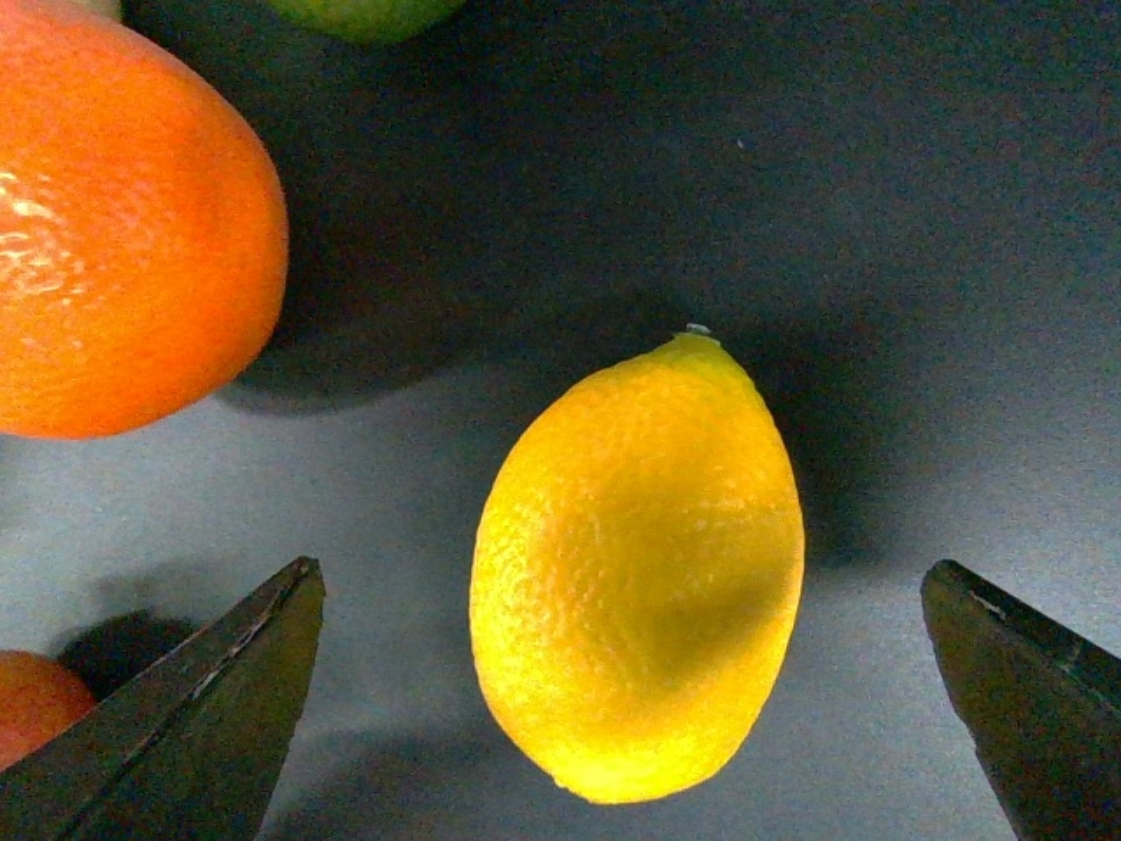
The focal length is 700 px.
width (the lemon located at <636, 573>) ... 6.1cm
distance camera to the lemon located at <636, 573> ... 10.6cm
